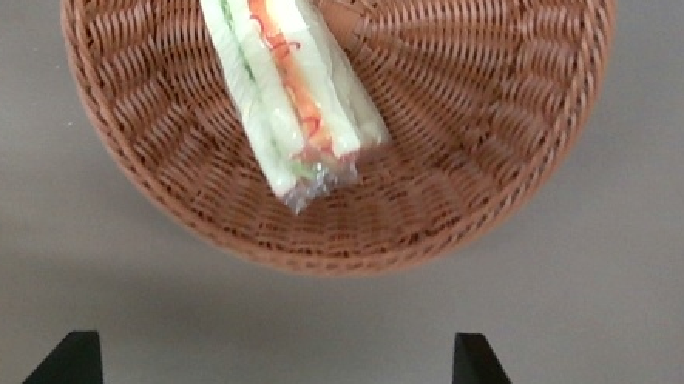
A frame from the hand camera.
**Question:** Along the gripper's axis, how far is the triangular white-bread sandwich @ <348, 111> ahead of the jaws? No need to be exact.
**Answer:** ~5 inches

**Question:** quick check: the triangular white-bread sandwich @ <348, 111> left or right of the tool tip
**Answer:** right

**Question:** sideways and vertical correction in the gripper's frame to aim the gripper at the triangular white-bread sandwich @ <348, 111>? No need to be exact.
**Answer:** 1 inch right, then 2 inches up

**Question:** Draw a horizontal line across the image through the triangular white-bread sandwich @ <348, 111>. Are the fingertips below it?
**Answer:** yes

